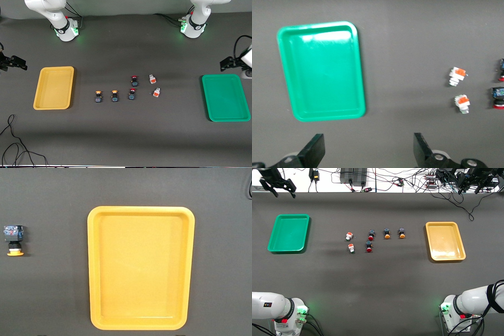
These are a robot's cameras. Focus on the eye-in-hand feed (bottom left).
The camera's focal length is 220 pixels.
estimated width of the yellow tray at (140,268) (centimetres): 26.4
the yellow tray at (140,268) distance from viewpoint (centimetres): 58.7
